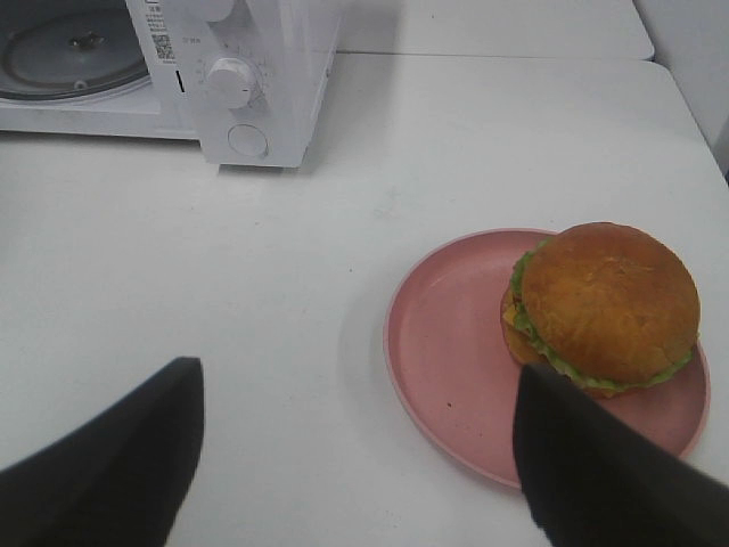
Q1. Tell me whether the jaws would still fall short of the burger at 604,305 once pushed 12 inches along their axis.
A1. no

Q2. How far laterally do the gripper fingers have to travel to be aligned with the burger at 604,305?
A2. 12.1 centimetres to the right, more or less.

